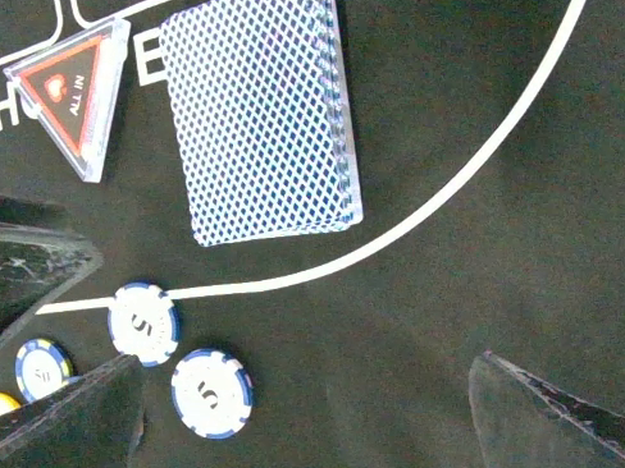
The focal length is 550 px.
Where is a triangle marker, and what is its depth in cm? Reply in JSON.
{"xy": [65, 79], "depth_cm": 24.7}
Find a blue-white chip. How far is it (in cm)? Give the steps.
Pixel: (209, 384)
Edge pixels: (212, 349), (212, 439)
Size in pixels = 439 − 349 = 90 px
Real size ≈ 4.1 cm
Distance from the camera = focal length × real size / size in pixels = 550 × 4.1 / 90 = 25.1 cm
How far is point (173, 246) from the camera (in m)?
0.247
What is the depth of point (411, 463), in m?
0.217
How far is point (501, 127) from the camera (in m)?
0.187
